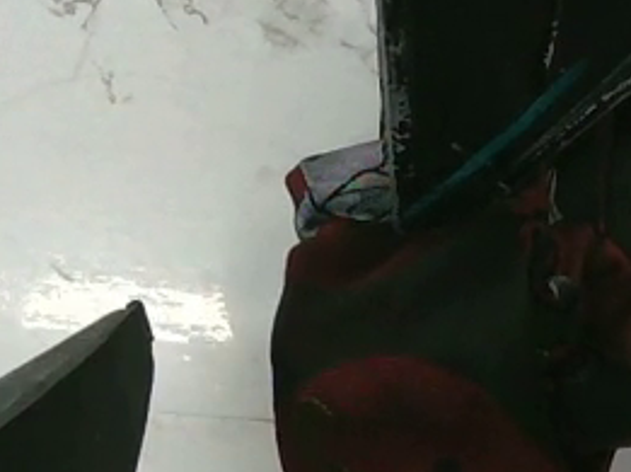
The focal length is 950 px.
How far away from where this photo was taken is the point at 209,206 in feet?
0.61

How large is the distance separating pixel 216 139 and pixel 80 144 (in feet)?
0.09

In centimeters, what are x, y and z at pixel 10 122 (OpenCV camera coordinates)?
(-5.8, -2.2, 19.1)

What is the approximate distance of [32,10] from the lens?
18.8 centimetres

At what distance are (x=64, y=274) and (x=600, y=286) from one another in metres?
0.10

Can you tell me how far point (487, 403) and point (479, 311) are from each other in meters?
0.01

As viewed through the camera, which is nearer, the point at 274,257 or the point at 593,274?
the point at 593,274

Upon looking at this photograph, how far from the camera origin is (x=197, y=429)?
7.60 inches

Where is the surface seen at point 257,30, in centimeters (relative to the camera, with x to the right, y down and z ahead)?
(-1.1, -3.9, 18.1)

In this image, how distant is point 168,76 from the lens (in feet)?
0.61

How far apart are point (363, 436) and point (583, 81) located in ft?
0.21

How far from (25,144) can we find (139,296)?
3.7 cm

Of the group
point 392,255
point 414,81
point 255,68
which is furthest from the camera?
point 255,68

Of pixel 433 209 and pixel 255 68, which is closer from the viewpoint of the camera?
pixel 433 209

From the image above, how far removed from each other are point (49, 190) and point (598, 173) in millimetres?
105

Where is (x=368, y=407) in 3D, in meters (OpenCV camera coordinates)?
(0.009, 0.027, 0.152)

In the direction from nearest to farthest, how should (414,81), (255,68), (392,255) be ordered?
(414,81) → (392,255) → (255,68)

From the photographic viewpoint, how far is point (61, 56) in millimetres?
188

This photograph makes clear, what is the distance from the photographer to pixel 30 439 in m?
0.11

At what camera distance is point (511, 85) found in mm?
140

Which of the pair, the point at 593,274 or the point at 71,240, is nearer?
the point at 593,274

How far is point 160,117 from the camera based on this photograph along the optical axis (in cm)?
18.6

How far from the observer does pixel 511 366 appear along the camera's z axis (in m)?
0.15
